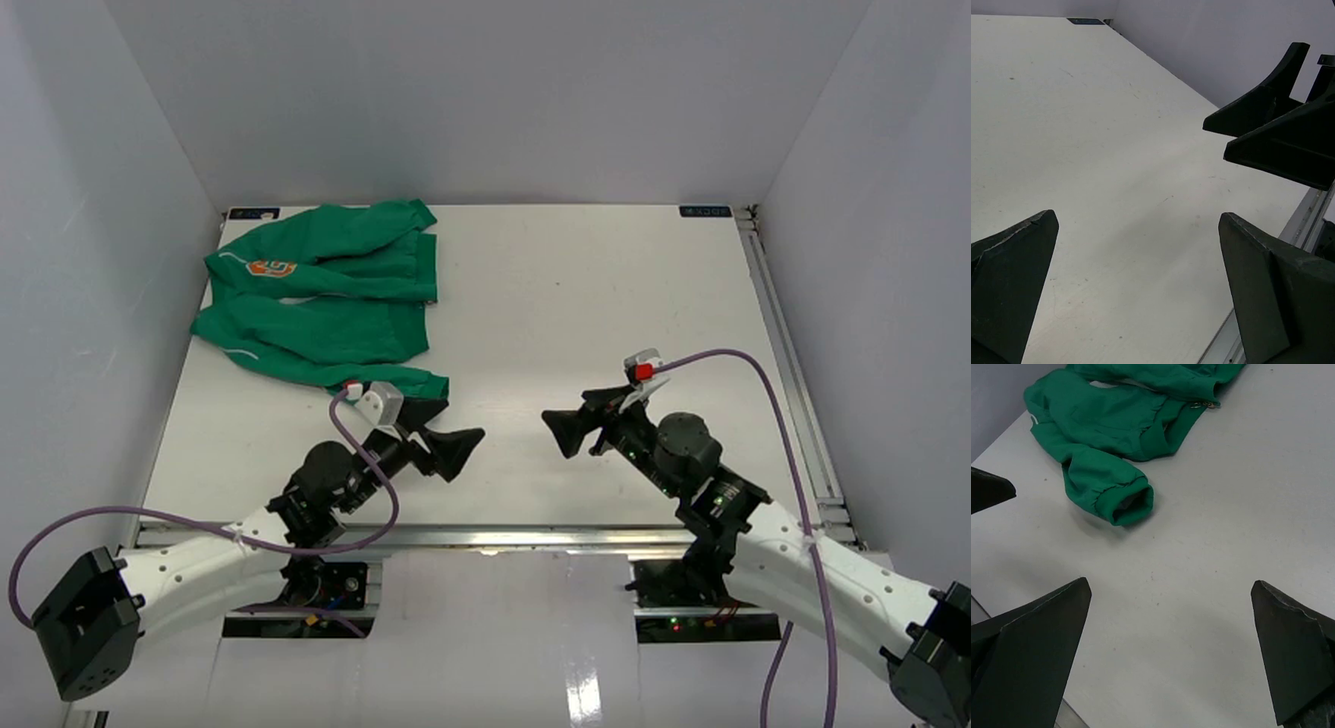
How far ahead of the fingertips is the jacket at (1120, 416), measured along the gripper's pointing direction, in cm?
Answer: About 41.1 centimetres.
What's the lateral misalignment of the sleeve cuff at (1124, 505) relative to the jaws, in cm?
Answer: Left: 7.0 centimetres.
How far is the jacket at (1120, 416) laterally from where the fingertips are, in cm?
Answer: Left: 10.0 centimetres.
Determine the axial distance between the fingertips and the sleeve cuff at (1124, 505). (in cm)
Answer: About 21.4 centimetres.
